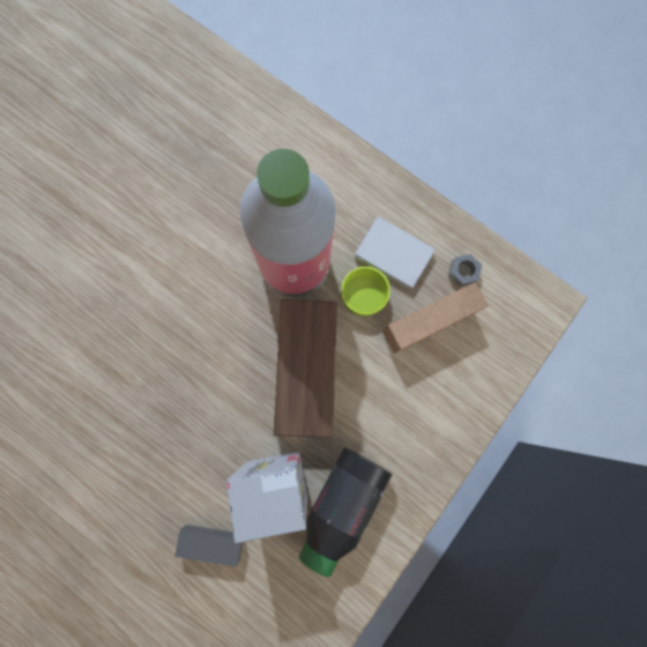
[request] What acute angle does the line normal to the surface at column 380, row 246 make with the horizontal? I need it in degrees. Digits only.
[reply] 90
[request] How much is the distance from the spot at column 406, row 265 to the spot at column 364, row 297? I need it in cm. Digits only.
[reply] 4.8
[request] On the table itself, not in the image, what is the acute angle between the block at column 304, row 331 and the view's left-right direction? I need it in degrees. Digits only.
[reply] 88
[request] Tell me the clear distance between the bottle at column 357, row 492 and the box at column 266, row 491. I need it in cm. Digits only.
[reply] 0.6
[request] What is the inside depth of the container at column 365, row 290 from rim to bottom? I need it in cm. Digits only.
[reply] 1.8
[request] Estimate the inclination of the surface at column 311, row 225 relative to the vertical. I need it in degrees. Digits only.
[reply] 29
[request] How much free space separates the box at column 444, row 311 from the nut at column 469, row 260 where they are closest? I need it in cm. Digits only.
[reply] 0.5
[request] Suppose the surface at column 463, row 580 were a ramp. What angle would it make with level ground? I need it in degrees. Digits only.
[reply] 90
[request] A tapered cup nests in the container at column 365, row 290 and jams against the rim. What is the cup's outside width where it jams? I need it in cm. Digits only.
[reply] 4.0
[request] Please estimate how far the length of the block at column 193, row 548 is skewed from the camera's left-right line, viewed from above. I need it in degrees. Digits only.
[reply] 9
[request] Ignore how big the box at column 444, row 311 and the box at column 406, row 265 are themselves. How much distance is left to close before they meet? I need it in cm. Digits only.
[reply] 2.2
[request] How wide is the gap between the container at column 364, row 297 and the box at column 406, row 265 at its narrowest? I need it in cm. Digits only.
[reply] 0.5
